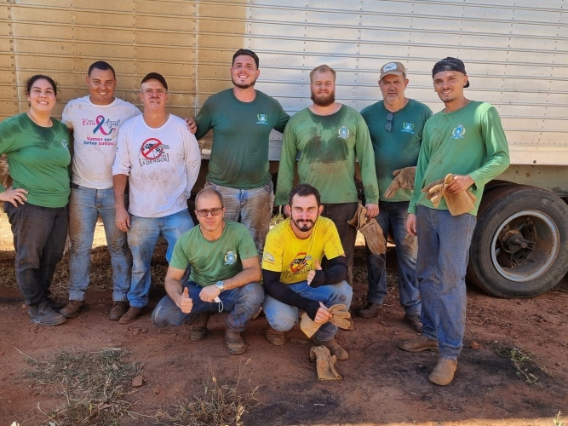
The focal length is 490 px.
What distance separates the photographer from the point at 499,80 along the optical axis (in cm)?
442

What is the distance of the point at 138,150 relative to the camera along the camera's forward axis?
3.60 m

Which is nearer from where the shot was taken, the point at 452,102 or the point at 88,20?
the point at 452,102

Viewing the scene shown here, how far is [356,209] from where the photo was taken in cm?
385

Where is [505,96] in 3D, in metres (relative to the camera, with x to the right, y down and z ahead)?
(1.96, -1.03, 4.46)

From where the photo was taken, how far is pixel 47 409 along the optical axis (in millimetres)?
2639

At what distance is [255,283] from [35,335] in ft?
5.49

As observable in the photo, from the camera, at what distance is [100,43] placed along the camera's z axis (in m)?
3.84

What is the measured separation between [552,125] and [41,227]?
4424mm

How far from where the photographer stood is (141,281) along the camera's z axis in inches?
152

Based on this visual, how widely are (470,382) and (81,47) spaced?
146 inches

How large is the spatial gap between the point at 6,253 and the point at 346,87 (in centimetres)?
444

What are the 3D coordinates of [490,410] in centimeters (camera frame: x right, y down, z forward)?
(118, 113, 288)

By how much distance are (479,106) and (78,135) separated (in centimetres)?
281

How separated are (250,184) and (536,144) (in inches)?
106

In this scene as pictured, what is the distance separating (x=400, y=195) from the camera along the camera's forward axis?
3860 millimetres

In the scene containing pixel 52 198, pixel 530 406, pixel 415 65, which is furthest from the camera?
pixel 415 65

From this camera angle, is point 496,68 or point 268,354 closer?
point 268,354

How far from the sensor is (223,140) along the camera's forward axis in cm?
374

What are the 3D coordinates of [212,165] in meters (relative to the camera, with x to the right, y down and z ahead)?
(-0.56, -0.37, 3.81)

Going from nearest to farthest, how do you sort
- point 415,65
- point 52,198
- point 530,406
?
point 530,406 < point 52,198 < point 415,65

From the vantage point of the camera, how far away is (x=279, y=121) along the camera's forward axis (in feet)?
12.8

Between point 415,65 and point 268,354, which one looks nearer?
point 268,354
